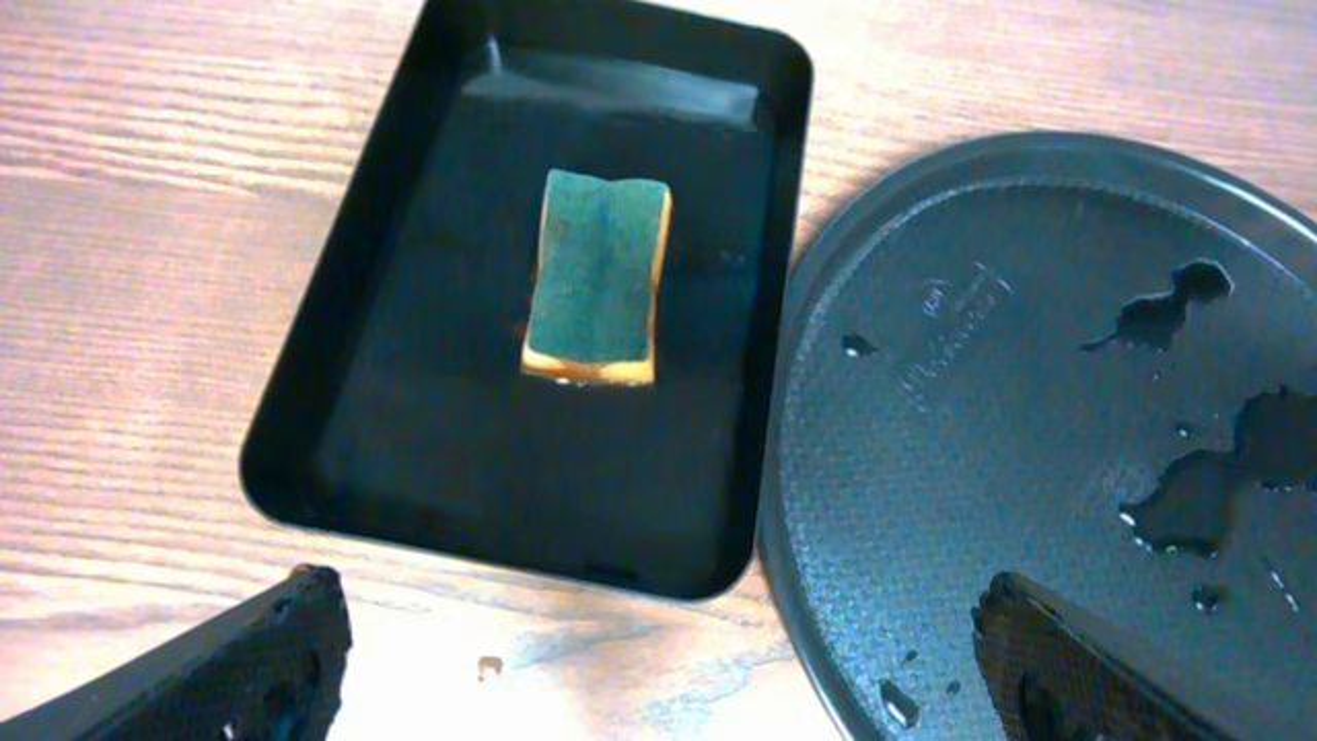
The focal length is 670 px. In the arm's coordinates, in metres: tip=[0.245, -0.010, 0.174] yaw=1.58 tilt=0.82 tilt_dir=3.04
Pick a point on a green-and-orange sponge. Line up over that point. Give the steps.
Green-and-orange sponge: at (597, 276)
Spot straight below the gripper: (607, 618)
Gap right in the picture ~ -0.011 m
Gap up in the picture ~ 0.137 m
Picture right, in the arm's axes = (cos(yaw), sin(yaw)) = (cos(1.58), sin(1.58)) = (-0.009, 1.000)
Picture up, in the arm's axes = (-sin(yaw), cos(yaw)) = (-1.000, -0.009)
Move = gap right * picture right + gap up * picture up = -0.011 * (-0.009, 1.000) + 0.137 * (-1.000, -0.009) = (-0.137, -0.012) m
New position = tip + move = (0.245, -0.010) + (-0.137, -0.012) = (0.108, -0.022) m
Length of the move = sqrt((-0.137)**2 + (-0.012)**2) = 0.138 m
Lined up already (within 0.02 m)? 0.138 >= 0.02, so no
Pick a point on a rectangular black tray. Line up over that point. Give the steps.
Rectangular black tray: at (371, 412)
Spot straight below the gripper: (607, 618)
Gap right in the picture ~ -0.104 m
Gap up in the picture ~ 0.082 m
Picture right, in the arm's axes = (cos(yaw), sin(yaw)) = (cos(1.58), sin(1.58)) = (-0.009, 1.000)
Picture up, in the arm's axes = (-sin(yaw), cos(yaw)) = (-1.000, -0.009)
Move = gap right * picture right + gap up * picture up = -0.104 * (-0.009, 1.000) + 0.082 * (-1.000, -0.009) = (-0.081, -0.105) m
New position = tip + move = (0.245, -0.010) + (-0.081, -0.105) = (0.164, -0.115) m
Length of the move = sqrt((-0.081)**2 + (-0.105)**2) = 0.133 m
Lined up already (within 0.02 m)? 0.133 >= 0.02, so no
